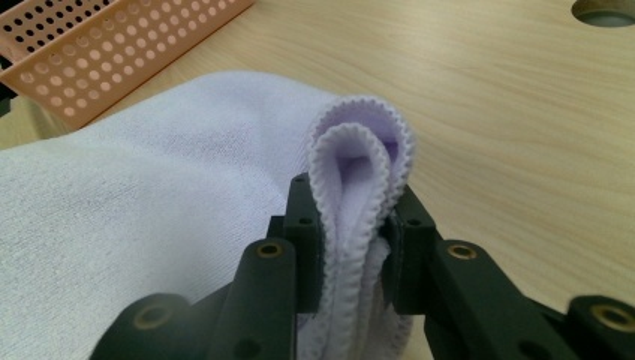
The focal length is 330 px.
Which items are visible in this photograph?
A pale cloth, a perforated basket, a dark gripper and a wood-grain surface are visible.
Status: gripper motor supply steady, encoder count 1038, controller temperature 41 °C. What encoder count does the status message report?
The encoder count is 1038.
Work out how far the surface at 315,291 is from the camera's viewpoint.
around 7.8 cm
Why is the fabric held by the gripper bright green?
It is not green; it is pale white-lavender.
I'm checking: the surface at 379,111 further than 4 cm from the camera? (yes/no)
yes
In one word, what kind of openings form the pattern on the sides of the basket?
Holes
